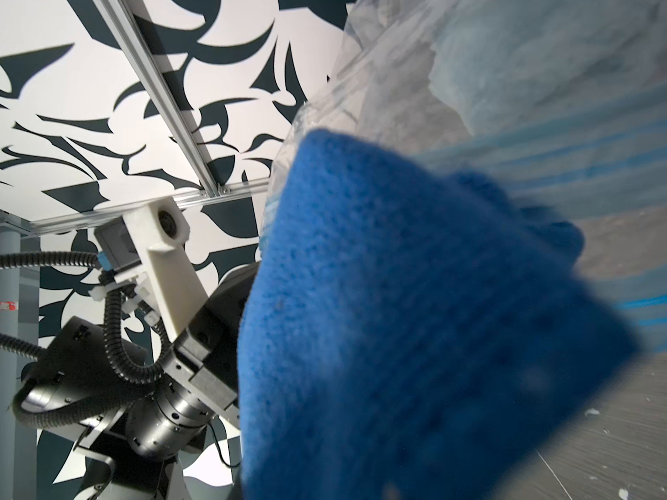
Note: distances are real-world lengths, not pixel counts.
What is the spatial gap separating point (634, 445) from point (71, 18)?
2.478 ft

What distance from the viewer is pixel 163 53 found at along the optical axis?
0.460 meters

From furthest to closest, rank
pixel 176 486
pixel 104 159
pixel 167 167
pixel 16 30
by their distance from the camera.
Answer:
1. pixel 167 167
2. pixel 104 159
3. pixel 16 30
4. pixel 176 486

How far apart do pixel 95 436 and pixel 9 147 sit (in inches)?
25.30

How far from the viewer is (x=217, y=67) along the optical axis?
1.682ft

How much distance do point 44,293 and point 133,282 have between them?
880mm

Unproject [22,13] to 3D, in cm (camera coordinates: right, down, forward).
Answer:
(-40.9, -29.0, 34.3)

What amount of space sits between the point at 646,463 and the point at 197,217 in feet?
3.066

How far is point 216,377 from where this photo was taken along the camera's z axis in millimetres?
156

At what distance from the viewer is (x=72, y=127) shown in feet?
1.693

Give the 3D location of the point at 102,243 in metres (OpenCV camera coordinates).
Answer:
(-0.140, -0.003, 0.163)

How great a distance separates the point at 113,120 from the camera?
534 mm

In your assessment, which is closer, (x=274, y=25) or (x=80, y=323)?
(x=80, y=323)

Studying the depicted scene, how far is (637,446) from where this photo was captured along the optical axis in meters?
0.261

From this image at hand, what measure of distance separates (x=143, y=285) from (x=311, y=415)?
0.161 m

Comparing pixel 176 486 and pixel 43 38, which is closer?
pixel 176 486

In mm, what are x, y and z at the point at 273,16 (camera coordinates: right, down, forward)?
(-98, -350, 466)

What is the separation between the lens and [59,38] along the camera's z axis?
38.3cm

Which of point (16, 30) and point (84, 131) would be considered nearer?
point (16, 30)

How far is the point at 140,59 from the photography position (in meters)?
0.424

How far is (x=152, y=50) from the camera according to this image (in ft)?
1.474

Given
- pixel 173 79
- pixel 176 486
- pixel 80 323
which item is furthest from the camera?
pixel 173 79

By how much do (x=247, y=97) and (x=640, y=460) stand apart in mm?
703
